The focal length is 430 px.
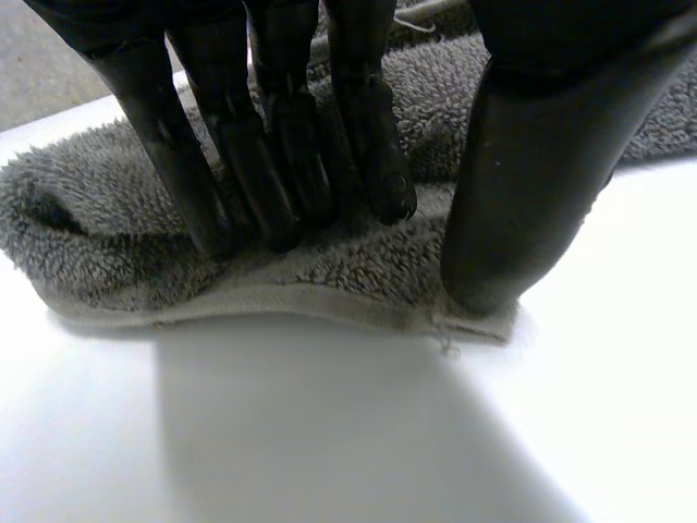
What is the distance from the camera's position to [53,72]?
0.530 metres

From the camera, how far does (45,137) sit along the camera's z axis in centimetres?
49.0

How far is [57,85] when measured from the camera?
537mm
